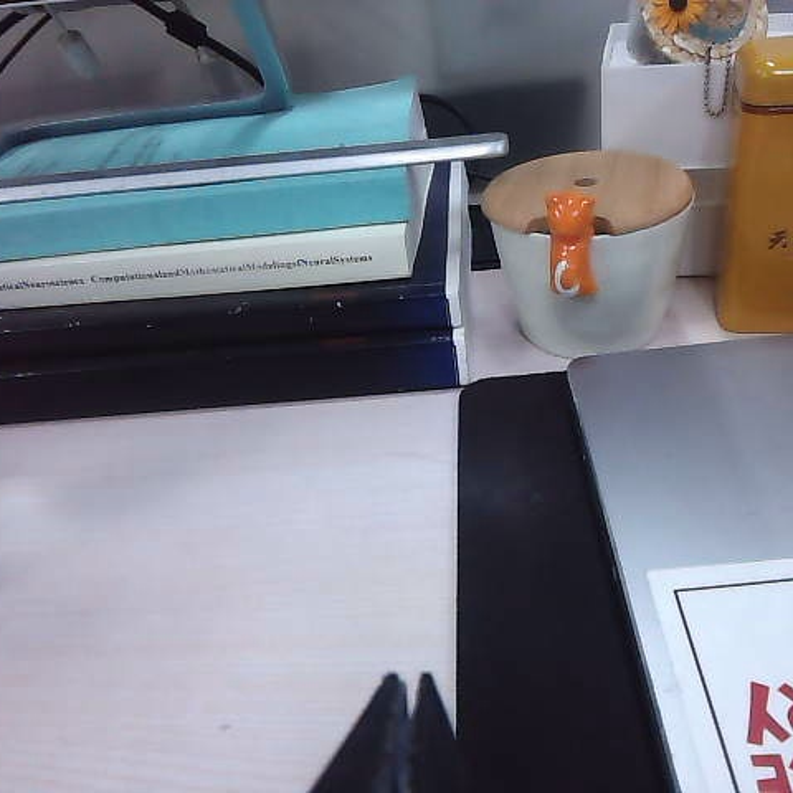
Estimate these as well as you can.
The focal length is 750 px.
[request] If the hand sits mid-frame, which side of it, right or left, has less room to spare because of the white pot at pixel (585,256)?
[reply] Right
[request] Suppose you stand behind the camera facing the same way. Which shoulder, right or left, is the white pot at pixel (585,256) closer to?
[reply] Right
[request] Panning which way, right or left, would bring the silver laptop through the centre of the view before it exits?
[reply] Right
